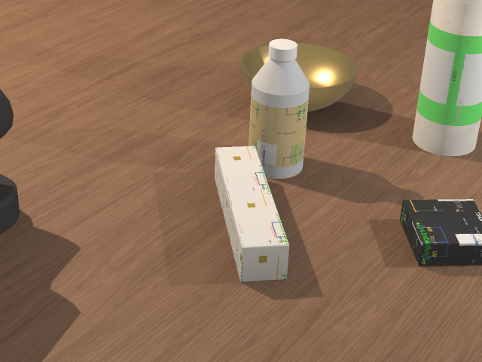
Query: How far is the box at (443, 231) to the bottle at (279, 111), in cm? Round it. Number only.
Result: 22
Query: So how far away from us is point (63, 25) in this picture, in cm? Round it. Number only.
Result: 138
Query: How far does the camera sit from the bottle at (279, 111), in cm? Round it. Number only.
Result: 96
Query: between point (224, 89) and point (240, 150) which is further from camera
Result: point (224, 89)
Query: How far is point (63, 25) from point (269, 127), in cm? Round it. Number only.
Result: 53
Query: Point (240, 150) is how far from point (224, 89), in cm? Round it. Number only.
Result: 24
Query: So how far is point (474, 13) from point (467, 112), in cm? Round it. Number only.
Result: 12
